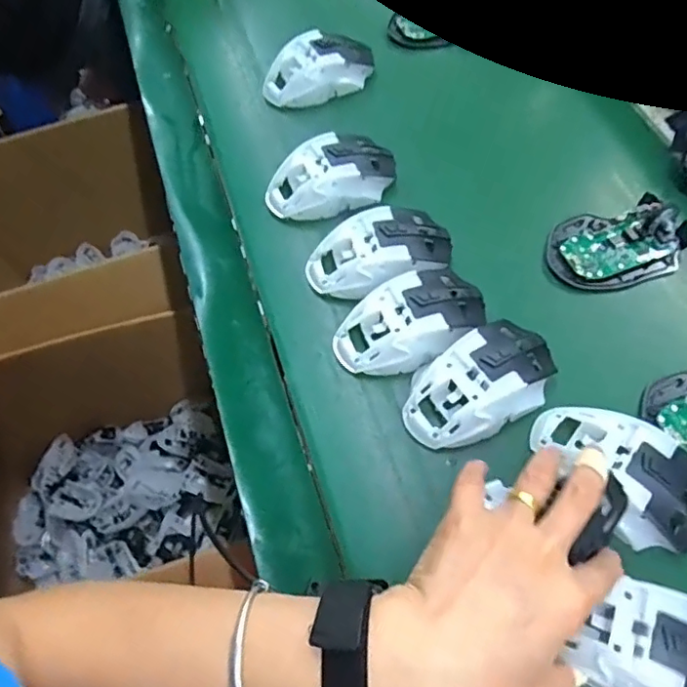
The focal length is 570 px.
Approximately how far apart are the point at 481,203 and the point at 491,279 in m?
0.082

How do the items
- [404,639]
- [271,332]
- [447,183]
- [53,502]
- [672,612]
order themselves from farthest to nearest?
[53,502]
[447,183]
[271,332]
[672,612]
[404,639]

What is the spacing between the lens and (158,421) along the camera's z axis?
1.110m

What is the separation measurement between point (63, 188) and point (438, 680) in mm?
1286

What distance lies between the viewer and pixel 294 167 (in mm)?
487

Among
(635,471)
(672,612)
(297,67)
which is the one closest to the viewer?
(672,612)

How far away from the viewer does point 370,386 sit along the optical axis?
1.375 ft

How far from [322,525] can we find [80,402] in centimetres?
83.5

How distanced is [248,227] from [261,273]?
51 mm

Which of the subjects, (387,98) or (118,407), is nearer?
(387,98)

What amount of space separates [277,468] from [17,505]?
0.906 metres

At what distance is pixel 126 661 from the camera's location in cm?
25.9

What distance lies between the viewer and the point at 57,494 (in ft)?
3.288

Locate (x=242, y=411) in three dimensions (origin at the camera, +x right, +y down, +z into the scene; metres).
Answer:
(-0.073, 0.049, 0.411)

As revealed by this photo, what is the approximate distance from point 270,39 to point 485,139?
26.3cm

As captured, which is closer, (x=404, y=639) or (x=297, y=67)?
(x=404, y=639)

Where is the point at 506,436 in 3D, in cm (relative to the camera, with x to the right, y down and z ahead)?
(11.3, 6.4, 39.4)

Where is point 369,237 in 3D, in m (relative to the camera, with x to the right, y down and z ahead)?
(0.020, -0.082, 0.441)

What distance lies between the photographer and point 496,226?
604 millimetres

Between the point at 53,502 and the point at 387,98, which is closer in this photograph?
the point at 387,98

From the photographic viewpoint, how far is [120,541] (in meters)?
0.965

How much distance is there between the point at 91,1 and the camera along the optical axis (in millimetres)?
1032

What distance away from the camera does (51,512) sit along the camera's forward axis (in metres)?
1.007
